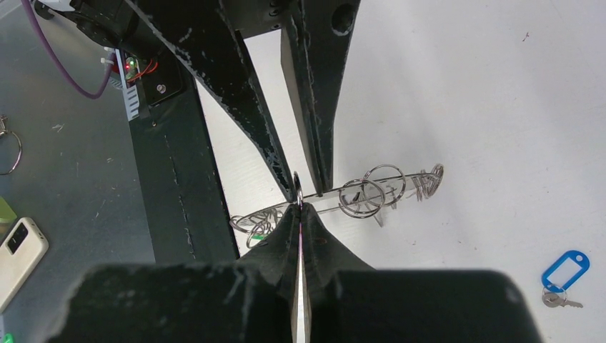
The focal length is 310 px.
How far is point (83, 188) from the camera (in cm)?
50.9
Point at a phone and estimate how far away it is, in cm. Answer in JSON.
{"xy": [23, 246], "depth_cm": 51.7}
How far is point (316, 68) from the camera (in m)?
0.10
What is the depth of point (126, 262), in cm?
46.5
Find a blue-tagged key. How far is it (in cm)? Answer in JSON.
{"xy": [567, 269], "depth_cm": 30.5}
